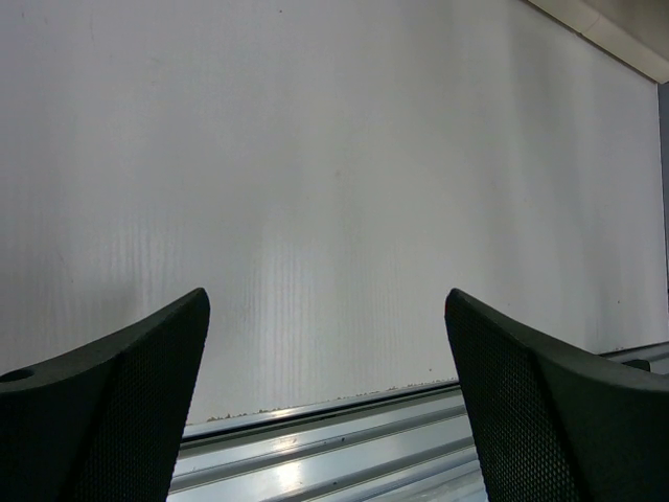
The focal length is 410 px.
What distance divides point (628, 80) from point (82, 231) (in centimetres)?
69.6

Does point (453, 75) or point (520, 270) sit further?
point (520, 270)

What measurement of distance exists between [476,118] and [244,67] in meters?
0.230

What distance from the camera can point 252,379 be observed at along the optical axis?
26.3 cm

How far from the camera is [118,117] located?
0.758ft

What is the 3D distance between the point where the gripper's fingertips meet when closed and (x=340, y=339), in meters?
0.156

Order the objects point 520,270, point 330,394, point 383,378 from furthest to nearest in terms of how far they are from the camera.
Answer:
point 520,270, point 383,378, point 330,394

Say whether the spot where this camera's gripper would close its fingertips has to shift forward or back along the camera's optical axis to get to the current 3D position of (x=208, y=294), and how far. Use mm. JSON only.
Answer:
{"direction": "forward", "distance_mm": 102}

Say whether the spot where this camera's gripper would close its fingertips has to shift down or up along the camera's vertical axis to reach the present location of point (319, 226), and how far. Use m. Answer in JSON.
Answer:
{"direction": "up", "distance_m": 0.037}

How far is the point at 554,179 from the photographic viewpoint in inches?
18.04

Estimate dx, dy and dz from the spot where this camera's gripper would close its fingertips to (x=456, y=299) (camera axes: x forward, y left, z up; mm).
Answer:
(-6, -45, 2)

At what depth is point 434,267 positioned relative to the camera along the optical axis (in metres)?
0.352

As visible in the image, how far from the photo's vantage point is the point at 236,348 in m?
0.259

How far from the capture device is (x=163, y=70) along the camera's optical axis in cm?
24.5

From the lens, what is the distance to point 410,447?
326mm

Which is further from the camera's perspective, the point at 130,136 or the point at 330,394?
the point at 330,394

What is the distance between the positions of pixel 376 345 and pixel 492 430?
208 millimetres

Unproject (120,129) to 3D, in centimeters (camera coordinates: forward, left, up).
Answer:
(23.1, 12.2, 7.1)

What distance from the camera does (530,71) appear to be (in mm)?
446

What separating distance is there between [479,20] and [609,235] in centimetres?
31.5

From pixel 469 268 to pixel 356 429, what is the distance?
0.573ft

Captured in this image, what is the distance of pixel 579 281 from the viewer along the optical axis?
473 mm

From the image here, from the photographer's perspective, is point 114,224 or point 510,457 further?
point 114,224

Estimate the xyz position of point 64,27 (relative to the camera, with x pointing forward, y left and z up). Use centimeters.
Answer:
(22.0, 14.7, 12.2)

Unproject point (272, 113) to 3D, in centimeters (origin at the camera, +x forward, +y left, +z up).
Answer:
(28.1, 4.3, 9.6)

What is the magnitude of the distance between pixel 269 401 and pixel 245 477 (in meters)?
0.048

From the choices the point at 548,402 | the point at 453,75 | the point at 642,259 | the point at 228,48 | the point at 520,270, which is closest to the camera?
the point at 548,402
